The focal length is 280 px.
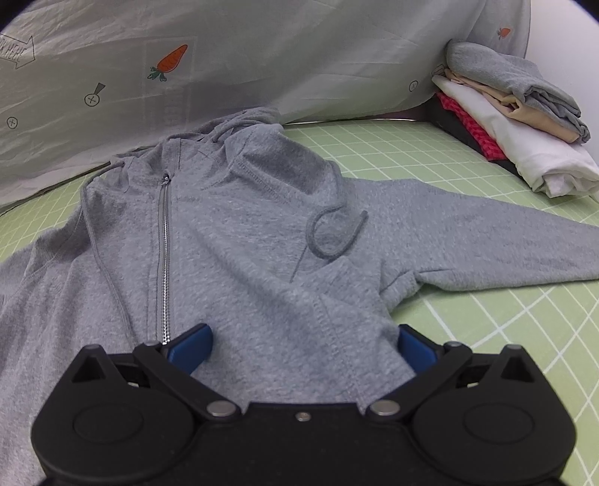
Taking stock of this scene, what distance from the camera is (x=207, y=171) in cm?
26.4

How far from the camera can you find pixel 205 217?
210mm

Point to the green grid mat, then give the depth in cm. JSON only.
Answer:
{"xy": [505, 329], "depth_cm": 14.9}

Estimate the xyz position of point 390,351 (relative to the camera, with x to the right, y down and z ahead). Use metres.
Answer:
(0.036, 0.040, 0.110)

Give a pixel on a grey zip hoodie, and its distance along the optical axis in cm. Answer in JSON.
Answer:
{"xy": [240, 232], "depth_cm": 19.7}

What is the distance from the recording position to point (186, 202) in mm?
231

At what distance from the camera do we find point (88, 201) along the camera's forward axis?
202 millimetres

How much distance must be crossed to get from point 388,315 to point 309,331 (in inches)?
1.75

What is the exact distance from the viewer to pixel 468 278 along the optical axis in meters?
0.175

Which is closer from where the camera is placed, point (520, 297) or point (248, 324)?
point (248, 324)

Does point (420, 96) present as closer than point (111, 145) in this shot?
No

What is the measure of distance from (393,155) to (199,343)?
353mm

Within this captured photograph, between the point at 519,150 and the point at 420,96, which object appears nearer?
the point at 519,150

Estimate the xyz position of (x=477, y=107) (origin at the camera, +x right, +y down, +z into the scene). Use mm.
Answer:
(301, -265, 368)

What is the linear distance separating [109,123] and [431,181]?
1.598 feet

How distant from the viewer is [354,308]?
13.2cm

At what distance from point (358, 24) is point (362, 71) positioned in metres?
0.088

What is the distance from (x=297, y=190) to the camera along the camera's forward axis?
23.4 cm

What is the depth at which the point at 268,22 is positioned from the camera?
0.296 meters
